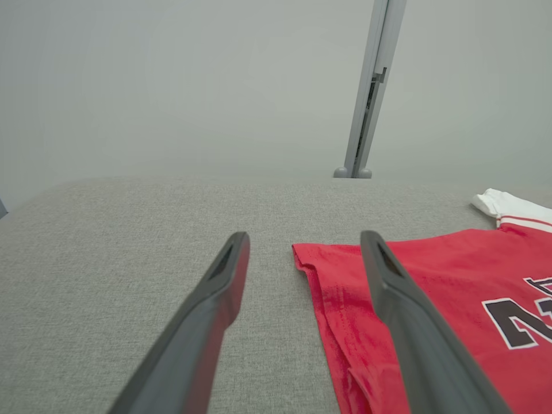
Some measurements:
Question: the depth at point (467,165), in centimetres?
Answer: Close to 80.0 centimetres.

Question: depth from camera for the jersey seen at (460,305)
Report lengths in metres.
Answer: 0.223 metres, roughly.

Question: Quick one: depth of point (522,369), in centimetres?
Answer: Estimated at 17.4 centimetres.

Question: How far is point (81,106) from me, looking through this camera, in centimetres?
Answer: Somewhere near 71.4 centimetres.

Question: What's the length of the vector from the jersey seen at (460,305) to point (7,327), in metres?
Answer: Roughly 0.365 metres in a straight line.

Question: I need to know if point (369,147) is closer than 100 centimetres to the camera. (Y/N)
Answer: Y.

